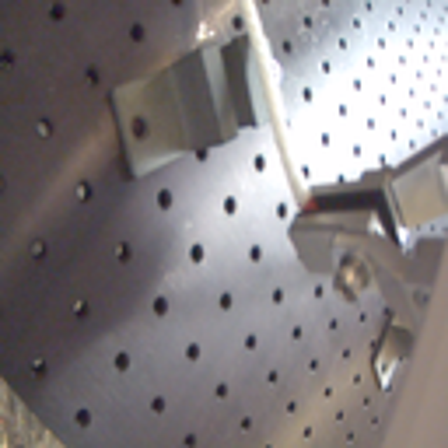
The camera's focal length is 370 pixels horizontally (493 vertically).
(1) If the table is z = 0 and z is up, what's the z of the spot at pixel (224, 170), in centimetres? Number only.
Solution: 0.0
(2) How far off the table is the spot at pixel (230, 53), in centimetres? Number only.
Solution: 1.9
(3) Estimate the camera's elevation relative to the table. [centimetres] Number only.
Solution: 14.3
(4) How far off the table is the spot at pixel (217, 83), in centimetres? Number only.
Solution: 2.9
